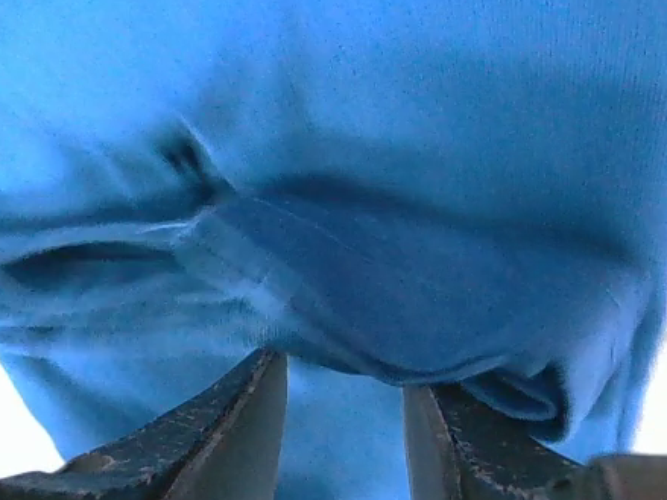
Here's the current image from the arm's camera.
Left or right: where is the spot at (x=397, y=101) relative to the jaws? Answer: right
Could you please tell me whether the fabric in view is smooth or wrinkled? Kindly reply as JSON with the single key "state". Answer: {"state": "wrinkled"}
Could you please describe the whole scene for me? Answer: A large piece of blue fabric fills most of the view, with a thick fold running across its middle. Two dark, ridged gripper fingers reach in from the bottom edge. Small areas of a bright white background show near the lower corners.
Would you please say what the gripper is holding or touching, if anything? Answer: Blue fabric, it appears
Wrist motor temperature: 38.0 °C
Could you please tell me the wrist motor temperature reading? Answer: 38.0 °C
